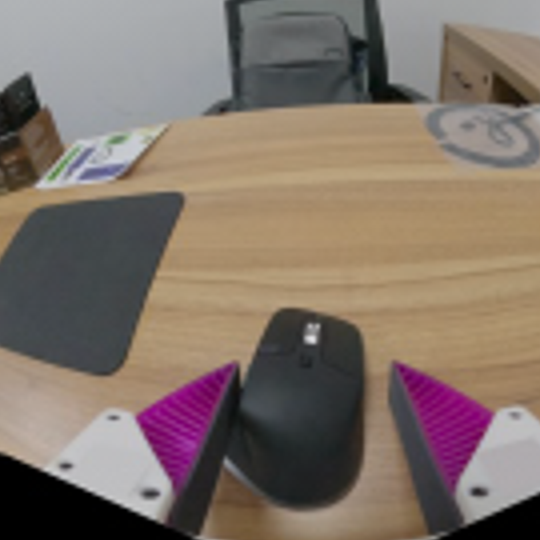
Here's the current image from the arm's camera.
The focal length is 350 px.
viewer distance to the black computer mouse at (302, 406) (centimetres): 14.7
pixel (402, 42) z-depth (centimetres): 123.5
pixel (82, 406) z distance from camera (centimetres): 21.5
distance camera to the wooden table at (350, 214) (centimetres): 29.7
3D distance between the wooden table at (350, 214) and the black computer mouse at (302, 406) (centimetres): 19.4
